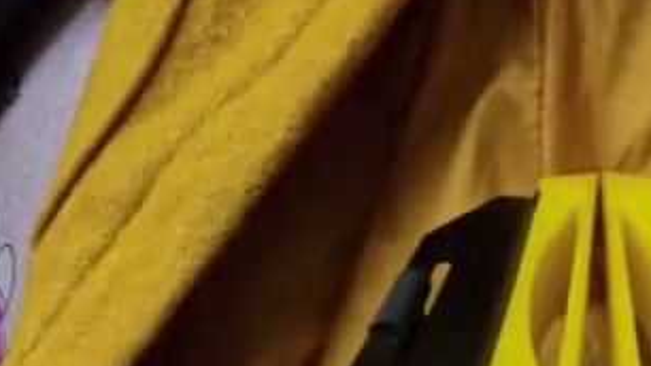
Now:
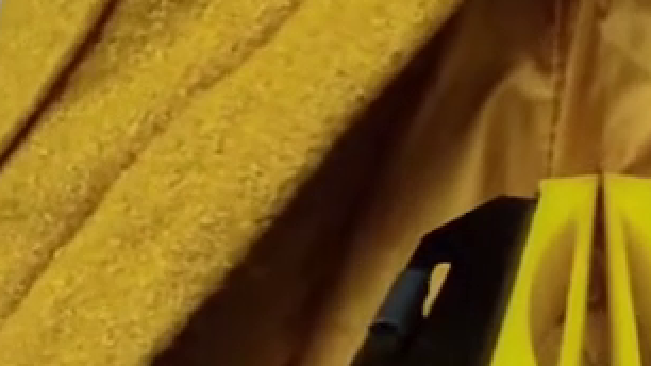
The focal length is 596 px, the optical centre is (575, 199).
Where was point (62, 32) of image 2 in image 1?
[131, 72]
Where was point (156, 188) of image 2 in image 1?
[184, 178]
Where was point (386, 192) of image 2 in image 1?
[392, 193]
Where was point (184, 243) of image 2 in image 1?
[196, 218]
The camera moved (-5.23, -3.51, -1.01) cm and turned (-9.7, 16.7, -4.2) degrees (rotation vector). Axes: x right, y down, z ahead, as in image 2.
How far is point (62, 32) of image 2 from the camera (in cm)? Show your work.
In image 1: (131, 72)
Lens distortion: too large to triangulate
Estimated depth ≈ 11.5 cm
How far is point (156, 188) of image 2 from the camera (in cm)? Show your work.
In image 1: (184, 178)
Lens distortion: too large to triangulate
Estimated depth ≈ 11.8 cm
